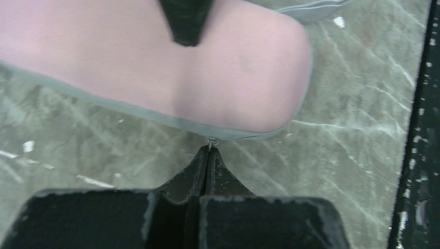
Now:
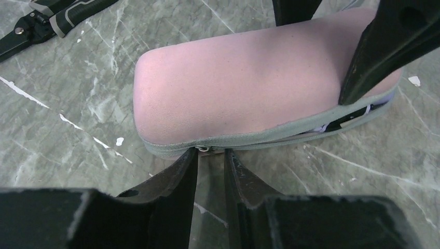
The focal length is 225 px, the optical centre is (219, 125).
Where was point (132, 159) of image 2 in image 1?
[52, 163]
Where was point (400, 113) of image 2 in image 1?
[327, 60]
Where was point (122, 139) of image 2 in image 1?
[31, 142]
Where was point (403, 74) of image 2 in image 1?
[329, 16]
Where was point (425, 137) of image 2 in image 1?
[349, 80]
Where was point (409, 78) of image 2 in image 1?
[334, 20]
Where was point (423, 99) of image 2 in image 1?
[347, 41]
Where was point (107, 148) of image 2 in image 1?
[14, 157]
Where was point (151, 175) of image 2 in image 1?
[80, 176]
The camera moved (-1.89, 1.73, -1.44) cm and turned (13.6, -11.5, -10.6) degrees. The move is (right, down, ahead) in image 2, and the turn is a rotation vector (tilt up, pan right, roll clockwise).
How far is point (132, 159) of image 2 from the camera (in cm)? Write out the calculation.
Match in image 1: (52, 163)
Lens distortion: small
With the camera's turn undone = (52, 163) rotated by (-13.6, 11.5, 10.6) degrees = (99, 187)
Parallax in x = 99 − 132 = -33 px
Pixels from centre = 99 − 219 = -120 px
Depth = (focal length × move right − pixels from centre × move ahead) ÷ parallax = (225 × (-1.89) − (-120) × (-1.44)) ÷ (-33) = (-425.25 − 172.8) ÷ (-33) = -598.05 ÷ (-33) = 18.1 cm
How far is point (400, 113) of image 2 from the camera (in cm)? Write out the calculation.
Match in image 1: (327, 60)
Lens distortion: small
With the camera's turn undone = (327, 60) rotated by (-13.6, 11.5, 10.6) degrees = (391, 137)
Parallax in y = 137 − 113 = 24 px
Pixels from centre = 137 − 125 = 12 px
Depth = (focal length × move down − pixels from centre × move ahead) ÷ parallax = (225 × 1.73 − 12 × (-1.44)) ÷ 24 = (389.25 − (-17.28)) ÷ 24 = 406.53 ÷ 24 = 16.9 cm
